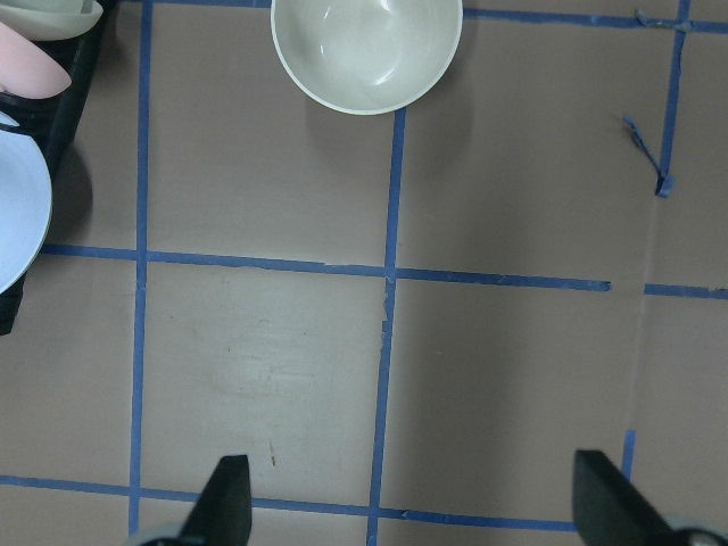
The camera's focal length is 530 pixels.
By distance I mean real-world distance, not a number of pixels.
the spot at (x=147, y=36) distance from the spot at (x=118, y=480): 17.1 in.
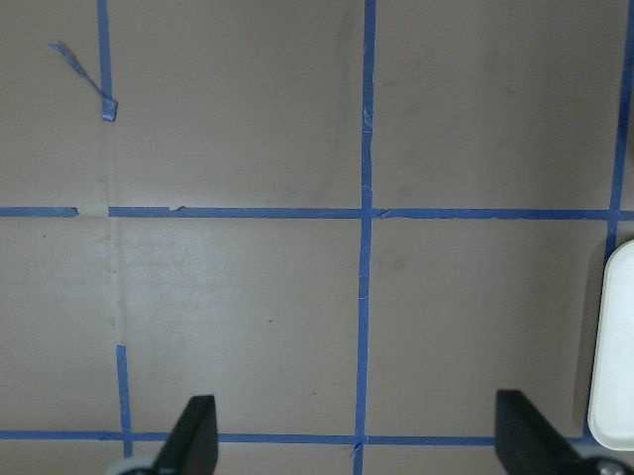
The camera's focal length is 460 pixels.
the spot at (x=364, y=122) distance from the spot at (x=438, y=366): 10.1 in.
